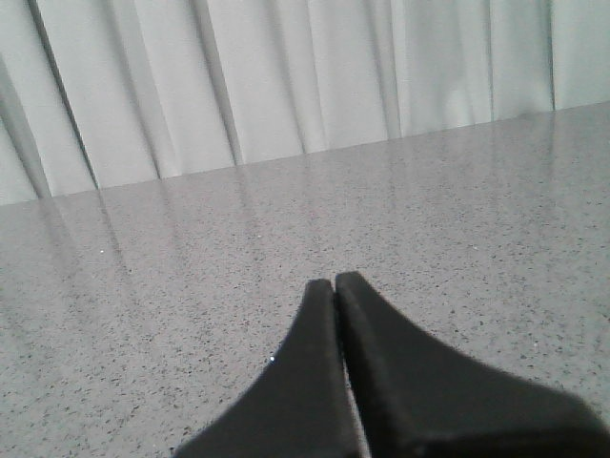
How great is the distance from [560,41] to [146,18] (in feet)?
1.964

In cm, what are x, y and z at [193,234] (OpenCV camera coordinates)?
(-11.3, 2.9, 52.3)

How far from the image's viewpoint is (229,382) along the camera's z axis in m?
0.289

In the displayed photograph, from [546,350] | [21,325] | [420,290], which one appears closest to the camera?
[546,350]

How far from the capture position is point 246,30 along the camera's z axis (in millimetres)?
686

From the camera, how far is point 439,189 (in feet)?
1.750

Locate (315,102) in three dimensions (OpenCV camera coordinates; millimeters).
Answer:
(32, -164, 730)

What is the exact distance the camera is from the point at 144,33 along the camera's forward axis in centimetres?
68.3

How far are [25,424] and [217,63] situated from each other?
555 mm

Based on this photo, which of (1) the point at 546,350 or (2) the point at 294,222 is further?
(2) the point at 294,222

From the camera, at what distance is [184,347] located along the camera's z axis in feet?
1.078

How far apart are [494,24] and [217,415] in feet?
2.131

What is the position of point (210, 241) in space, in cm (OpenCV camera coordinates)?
(-8.9, 3.5, 49.7)

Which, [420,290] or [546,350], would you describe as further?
[420,290]

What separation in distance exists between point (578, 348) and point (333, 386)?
10.04 inches

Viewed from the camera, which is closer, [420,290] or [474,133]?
[420,290]

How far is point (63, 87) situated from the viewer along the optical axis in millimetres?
726

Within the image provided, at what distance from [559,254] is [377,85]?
42.5 centimetres

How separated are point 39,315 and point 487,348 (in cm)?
35.7

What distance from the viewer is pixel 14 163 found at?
766 mm

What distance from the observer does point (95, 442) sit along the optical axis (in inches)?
10.32

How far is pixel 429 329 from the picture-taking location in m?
0.300

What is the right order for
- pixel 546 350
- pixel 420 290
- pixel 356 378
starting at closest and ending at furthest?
pixel 356 378 < pixel 546 350 < pixel 420 290
